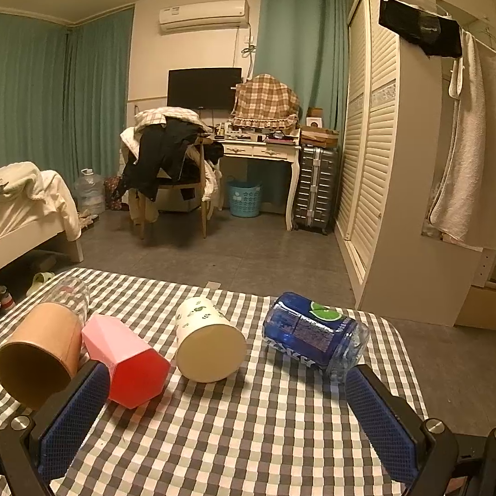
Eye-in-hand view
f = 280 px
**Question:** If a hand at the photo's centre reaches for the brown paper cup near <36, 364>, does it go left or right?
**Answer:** left

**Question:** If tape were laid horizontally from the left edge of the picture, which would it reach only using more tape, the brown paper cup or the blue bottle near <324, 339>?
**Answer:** the blue bottle

